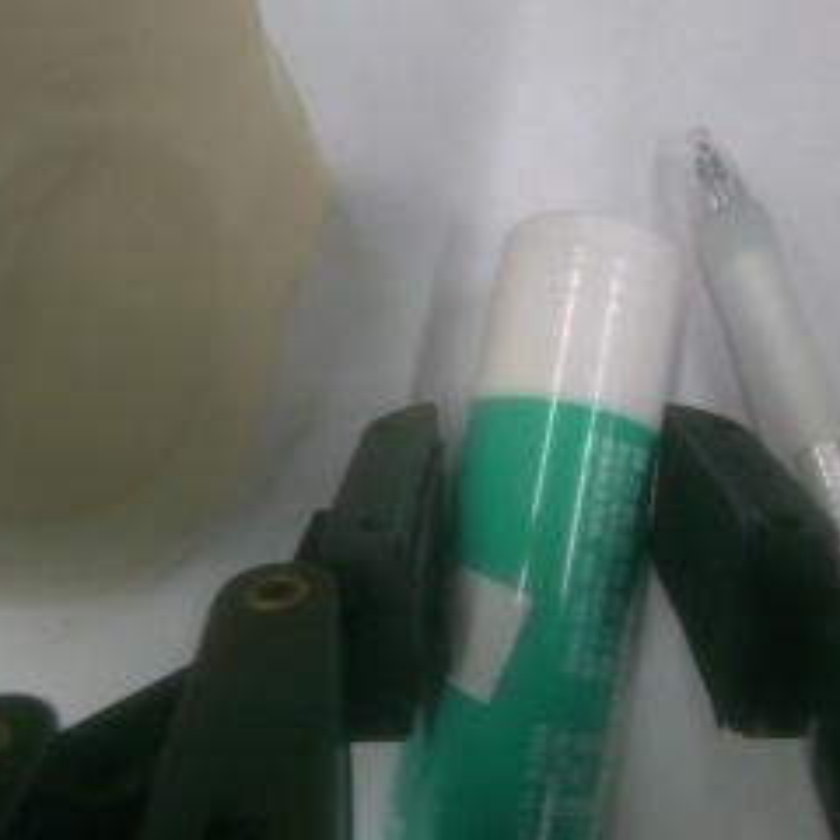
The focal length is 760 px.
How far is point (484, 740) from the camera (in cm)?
7.5
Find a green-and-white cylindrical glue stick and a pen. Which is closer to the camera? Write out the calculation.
Green-and-white cylindrical glue stick: pixel (498, 778), depth ≈ 7.7 cm
Pen: pixel (799, 411), depth ≈ 10.8 cm
Compare the depths: 7.7 < 10.8
Closer to the camera: green-and-white cylindrical glue stick
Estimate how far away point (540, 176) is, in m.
0.129
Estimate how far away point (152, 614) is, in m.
0.114
